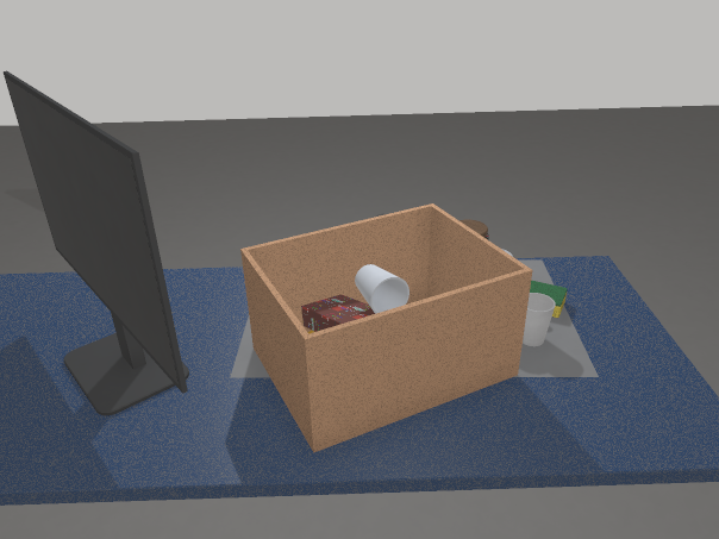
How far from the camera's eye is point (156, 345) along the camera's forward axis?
0.912 m

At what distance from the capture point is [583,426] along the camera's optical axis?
3.311 feet

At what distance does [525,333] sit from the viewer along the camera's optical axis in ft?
3.881

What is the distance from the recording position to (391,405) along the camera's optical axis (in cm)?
100.1

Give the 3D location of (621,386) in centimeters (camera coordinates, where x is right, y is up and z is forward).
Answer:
(46.1, -20.5, 109.2)

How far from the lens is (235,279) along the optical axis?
1430mm

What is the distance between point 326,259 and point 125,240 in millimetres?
416

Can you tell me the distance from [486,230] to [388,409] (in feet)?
1.768

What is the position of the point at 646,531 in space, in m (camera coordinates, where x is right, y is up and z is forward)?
(0.863, -0.786, 1.871)

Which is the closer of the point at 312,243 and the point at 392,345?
the point at 392,345

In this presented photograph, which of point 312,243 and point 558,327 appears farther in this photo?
point 558,327

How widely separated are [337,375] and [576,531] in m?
1.337

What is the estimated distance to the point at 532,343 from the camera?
1.187m

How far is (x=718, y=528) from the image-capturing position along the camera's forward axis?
1875mm

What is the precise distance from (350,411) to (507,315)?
30.5 cm

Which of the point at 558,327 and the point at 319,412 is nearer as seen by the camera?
the point at 319,412

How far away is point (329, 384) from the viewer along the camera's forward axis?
918 millimetres
